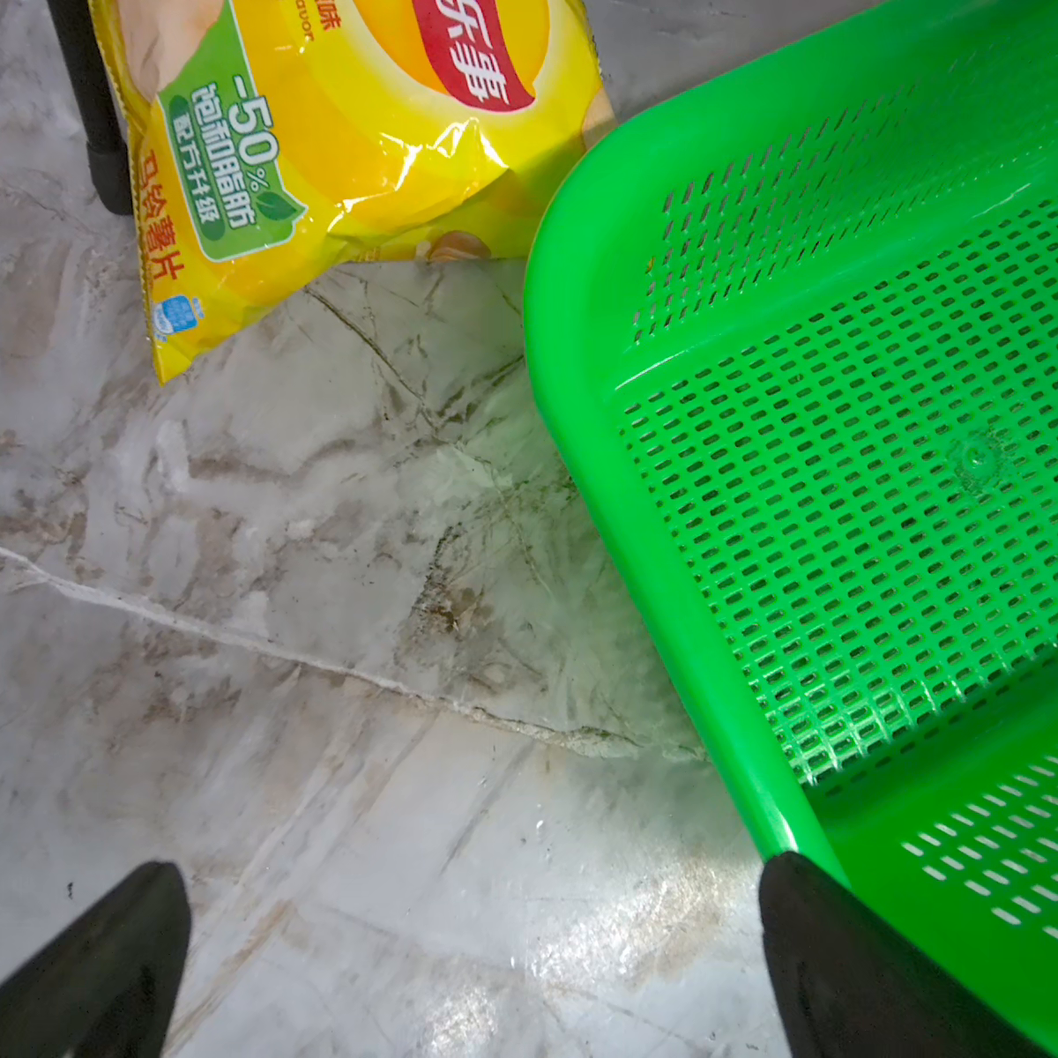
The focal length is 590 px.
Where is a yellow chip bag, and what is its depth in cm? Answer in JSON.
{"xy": [343, 130], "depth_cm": 18.5}
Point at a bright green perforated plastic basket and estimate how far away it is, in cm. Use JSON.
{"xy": [931, 288], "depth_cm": 26.3}
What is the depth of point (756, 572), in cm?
24.2
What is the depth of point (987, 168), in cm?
25.2
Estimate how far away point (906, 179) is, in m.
0.233
